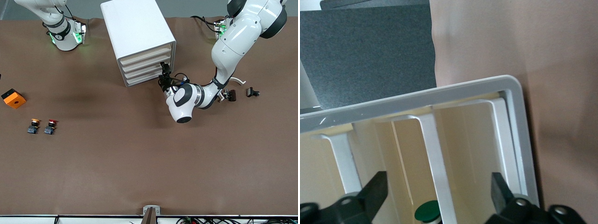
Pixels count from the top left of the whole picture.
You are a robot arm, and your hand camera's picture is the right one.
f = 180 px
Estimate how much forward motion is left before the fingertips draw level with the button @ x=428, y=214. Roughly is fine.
In the pointing direction, the distance still to close between the jaws and the button @ x=428, y=214 is 0.07 meters.

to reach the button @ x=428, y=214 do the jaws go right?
No

